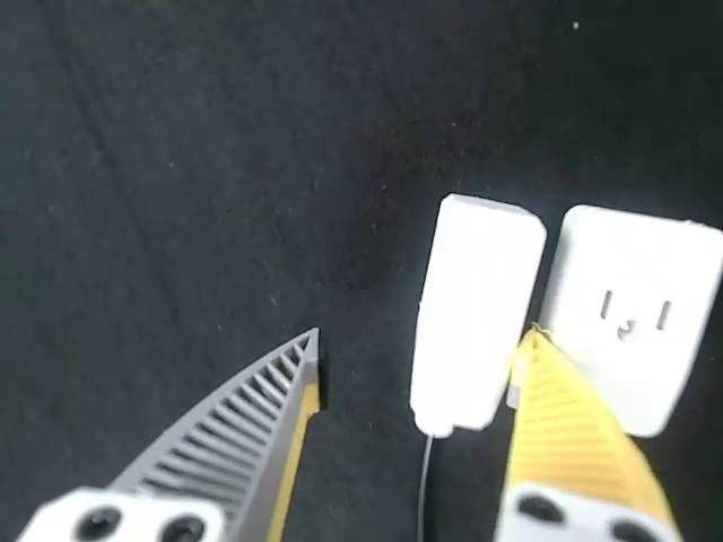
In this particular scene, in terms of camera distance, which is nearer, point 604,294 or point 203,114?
point 604,294

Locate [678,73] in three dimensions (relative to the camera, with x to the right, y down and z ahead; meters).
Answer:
(0.075, -0.043, 0.117)

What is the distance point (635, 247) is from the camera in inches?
4.38

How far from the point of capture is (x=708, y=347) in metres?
0.12

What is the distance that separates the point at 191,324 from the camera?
14.6cm

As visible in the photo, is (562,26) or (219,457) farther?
(562,26)

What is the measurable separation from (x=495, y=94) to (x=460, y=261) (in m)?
0.04

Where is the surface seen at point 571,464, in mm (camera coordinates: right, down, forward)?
(37, 33, 86)

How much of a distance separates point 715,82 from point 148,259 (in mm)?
148

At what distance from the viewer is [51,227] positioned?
5.84 inches

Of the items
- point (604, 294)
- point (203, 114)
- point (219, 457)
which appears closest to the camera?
point (219, 457)

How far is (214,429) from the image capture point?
92mm

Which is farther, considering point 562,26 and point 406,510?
point 406,510

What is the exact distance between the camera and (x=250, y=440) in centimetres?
9.1

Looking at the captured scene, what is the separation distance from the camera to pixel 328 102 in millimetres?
129

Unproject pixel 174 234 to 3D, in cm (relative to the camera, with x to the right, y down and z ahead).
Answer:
(-4.9, -0.8, 14.3)

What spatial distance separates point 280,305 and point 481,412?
5.8 centimetres

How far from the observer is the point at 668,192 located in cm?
12.2

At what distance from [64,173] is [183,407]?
74mm

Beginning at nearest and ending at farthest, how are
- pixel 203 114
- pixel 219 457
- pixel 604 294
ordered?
pixel 219 457, pixel 604 294, pixel 203 114

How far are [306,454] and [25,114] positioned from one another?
0.406ft

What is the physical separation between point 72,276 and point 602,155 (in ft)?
0.48

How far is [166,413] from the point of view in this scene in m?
0.15
